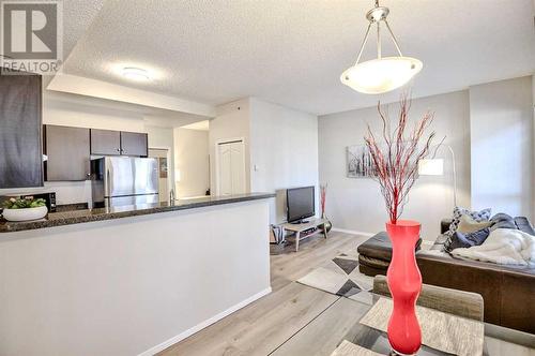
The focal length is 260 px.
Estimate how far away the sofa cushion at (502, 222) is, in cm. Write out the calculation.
Edge pixels: (490, 227), (517, 226)
Real size ≈ 28.9 cm
Size in pixels = √((517 - 490)² + (227 - 226)²) = 27 px
Depth = focal length · real size / size in pixels = 260 · 28.9 / 27 = 278.3 cm
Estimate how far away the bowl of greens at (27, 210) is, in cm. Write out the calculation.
Edge pixels: (2, 209), (48, 209)
Real size ≈ 27.3 cm
Size in pixels = 48 - 2 = 46 px
Depth = focal length · real size / size in pixels = 260 · 27.3 / 46 = 154.3 cm
